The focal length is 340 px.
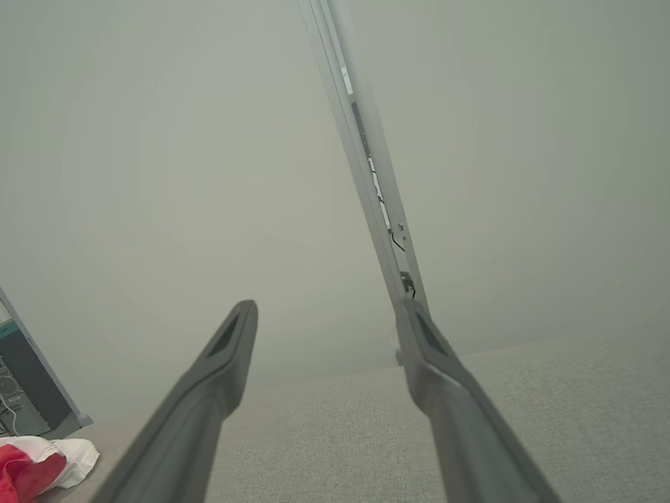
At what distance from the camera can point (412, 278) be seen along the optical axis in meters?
0.703

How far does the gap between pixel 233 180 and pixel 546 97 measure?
56.5cm

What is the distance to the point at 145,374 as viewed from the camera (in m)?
0.844

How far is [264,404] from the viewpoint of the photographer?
1.511 feet

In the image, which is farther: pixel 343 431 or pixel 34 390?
pixel 34 390

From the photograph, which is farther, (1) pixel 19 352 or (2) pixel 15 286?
(1) pixel 19 352

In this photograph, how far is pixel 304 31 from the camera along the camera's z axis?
23.74 inches

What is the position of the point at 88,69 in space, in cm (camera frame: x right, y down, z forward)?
(-47.6, -35.1, 65.8)

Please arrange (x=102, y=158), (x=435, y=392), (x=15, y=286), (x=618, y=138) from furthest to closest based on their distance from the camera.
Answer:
(x=15, y=286), (x=102, y=158), (x=618, y=138), (x=435, y=392)

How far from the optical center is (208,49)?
62.7 centimetres

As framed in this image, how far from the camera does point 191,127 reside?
67.1cm

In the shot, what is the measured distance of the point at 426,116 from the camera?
0.617m

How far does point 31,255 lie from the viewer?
2.609 ft

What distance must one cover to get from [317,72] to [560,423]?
2.000 ft

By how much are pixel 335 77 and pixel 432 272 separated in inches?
15.80

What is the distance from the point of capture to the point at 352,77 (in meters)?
0.621

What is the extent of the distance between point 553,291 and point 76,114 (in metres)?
1.004

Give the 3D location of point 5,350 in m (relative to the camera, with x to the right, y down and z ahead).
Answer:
(-1.367, 0.406, 1.308)

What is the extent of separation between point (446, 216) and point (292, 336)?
16.14 inches

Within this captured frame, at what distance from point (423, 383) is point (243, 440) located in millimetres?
386

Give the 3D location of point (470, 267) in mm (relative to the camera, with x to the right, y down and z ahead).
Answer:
(262, 31, 674)

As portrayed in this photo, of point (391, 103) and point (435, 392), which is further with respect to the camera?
point (391, 103)

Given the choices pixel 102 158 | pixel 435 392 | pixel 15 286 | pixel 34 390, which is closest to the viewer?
pixel 435 392
